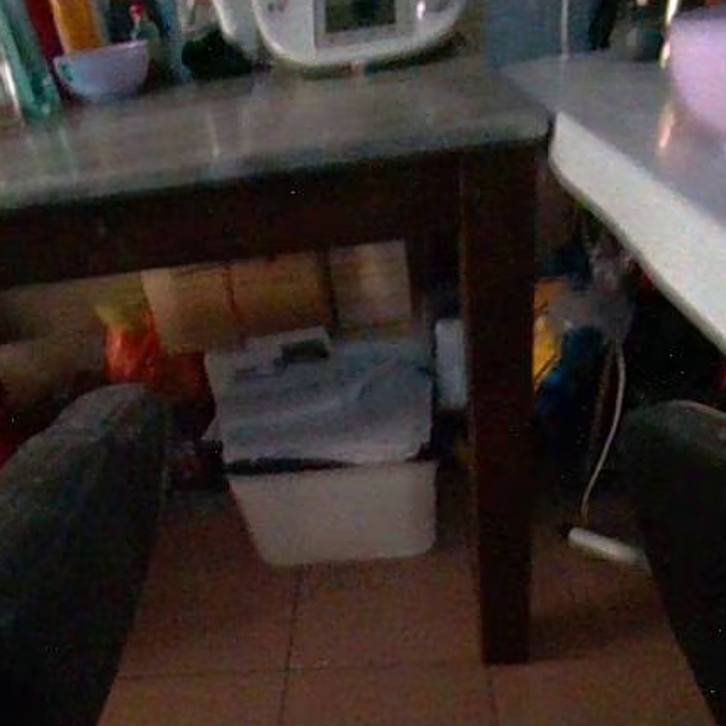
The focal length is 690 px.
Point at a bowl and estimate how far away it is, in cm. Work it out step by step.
Pixel: (100, 75)
Opposite edges: (63, 82), (148, 65)
Apparent size = sqrt((148 - 63)^2 + (82 - 65)^2) = 87 px
Real size ≈ 12.3 cm
Distance from the camera = focal length * real size / apparent size = 690 * 12.3 / 87 = 97.6 cm
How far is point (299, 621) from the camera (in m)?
1.04
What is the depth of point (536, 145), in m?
0.54
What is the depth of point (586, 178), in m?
0.46
